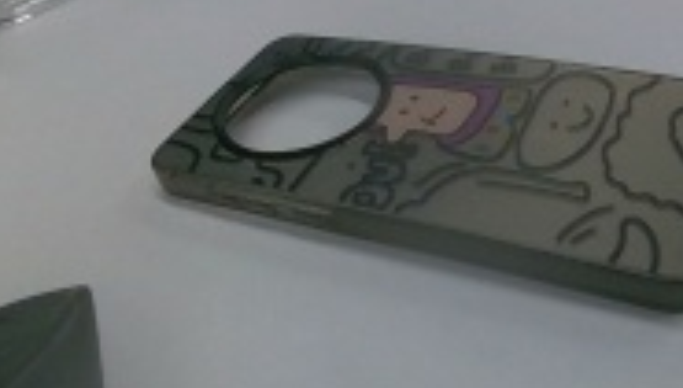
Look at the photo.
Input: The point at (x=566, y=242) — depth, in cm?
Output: The depth is 18.6 cm.
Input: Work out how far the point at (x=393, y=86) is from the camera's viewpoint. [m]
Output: Estimated at 0.251 m.
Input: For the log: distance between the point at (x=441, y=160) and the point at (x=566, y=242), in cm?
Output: Close to 4.6 cm.
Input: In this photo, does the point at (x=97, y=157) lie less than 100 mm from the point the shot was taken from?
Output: no
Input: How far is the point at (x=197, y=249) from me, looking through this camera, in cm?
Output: Somewhere near 23.1 cm.
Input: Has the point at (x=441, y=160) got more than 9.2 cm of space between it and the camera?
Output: yes
